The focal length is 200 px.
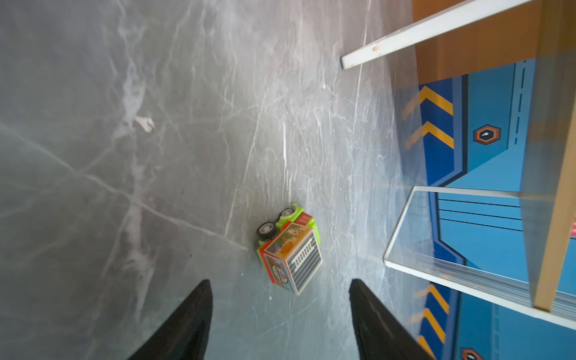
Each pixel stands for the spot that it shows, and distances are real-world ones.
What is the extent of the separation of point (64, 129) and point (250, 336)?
5.95 inches

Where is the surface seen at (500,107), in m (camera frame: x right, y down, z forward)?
(0.452, -0.128, 0.415)

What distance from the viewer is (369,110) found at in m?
0.264

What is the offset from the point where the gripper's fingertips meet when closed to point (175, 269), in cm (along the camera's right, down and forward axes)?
(-5.4, -0.4, 1.1)

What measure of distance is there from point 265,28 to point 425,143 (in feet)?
1.836

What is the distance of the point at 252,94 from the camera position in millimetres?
134

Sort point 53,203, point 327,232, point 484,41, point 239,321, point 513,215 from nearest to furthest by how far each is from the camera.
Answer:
point 53,203
point 239,321
point 327,232
point 484,41
point 513,215

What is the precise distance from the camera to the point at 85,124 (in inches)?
3.14

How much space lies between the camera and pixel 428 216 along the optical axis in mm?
571

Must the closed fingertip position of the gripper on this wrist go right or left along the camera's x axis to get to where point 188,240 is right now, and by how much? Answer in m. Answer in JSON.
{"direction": "left", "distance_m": 0.049}

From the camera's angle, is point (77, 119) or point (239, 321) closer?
point (77, 119)

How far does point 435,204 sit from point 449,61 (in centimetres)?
37.6

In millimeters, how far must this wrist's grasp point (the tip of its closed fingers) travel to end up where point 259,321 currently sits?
74

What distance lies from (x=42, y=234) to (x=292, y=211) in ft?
0.432

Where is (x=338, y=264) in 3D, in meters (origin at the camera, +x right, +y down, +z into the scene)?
(0.064, 0.094, 0.224)

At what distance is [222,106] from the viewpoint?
120 millimetres

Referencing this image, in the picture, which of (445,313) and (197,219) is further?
(445,313)

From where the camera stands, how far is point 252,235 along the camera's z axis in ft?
0.458

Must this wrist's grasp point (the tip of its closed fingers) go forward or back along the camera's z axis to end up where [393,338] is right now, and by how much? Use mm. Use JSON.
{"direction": "back", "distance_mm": 33}

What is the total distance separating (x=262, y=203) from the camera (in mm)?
145

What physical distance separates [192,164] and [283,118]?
77mm

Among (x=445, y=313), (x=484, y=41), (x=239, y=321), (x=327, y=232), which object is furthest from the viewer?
(x=445, y=313)

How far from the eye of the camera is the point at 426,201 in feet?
1.797

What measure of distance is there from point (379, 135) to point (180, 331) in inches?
11.95

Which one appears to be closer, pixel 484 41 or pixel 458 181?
pixel 484 41

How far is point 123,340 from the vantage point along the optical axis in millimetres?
91

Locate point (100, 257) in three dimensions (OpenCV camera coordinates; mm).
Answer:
(-75, 33, 84)
